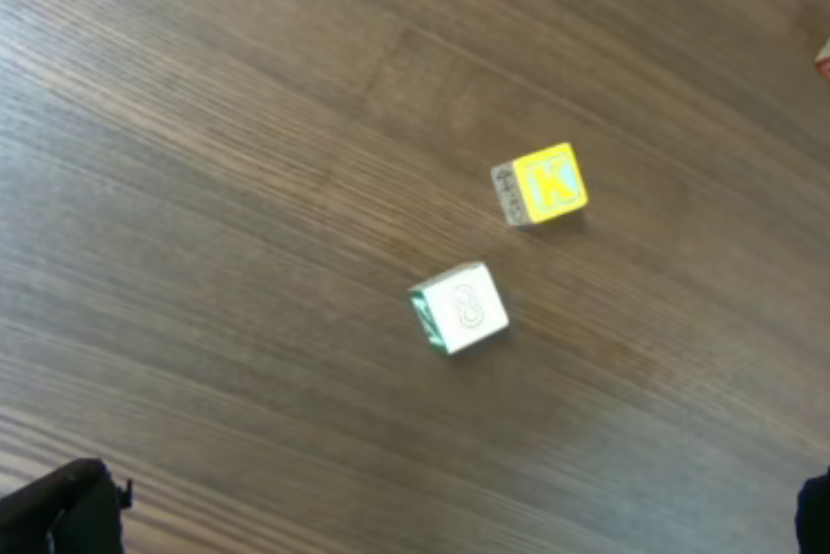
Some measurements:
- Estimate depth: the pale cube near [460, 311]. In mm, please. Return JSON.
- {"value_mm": 306}
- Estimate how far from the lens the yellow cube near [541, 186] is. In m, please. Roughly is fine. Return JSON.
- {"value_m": 0.32}
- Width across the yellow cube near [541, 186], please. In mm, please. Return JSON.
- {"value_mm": 38}
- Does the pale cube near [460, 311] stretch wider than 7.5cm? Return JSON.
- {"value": false}
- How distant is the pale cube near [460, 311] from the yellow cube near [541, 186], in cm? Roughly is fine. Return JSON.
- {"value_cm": 7}
